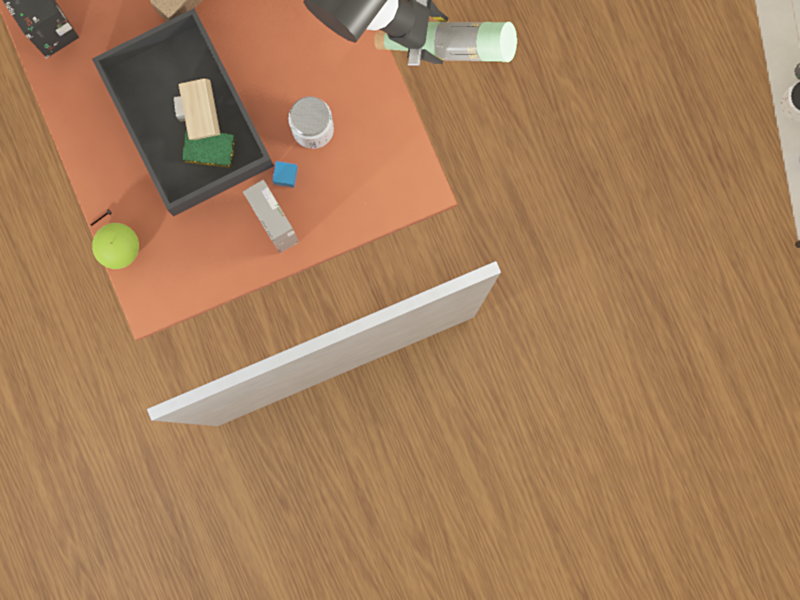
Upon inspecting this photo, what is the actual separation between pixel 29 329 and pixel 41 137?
0.45 meters

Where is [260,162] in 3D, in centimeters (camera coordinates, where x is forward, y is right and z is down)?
(271.7, -24.2, -23.9)

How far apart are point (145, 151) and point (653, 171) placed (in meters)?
1.36

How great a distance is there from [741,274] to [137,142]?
1.55 metres

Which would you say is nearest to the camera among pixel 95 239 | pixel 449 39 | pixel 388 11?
pixel 388 11

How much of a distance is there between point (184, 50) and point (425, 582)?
54.83 inches

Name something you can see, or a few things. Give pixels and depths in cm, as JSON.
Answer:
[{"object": "bottle", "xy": [463, 41], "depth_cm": 243.8}, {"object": "jar", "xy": [311, 122], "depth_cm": 268.4}]

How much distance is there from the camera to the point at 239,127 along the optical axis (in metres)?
2.79

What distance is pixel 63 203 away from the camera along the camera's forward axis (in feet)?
11.92

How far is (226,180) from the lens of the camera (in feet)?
8.90

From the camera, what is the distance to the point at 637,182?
3.64 m

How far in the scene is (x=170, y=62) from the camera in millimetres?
2806

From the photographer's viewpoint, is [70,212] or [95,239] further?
[70,212]

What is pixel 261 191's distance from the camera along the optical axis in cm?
260.6

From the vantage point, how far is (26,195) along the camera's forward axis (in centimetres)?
363.5

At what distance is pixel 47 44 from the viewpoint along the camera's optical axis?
9.017 ft

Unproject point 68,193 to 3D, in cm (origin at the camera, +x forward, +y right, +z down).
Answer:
(363.5, -77.0, -24.7)

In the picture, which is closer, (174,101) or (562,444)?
(174,101)
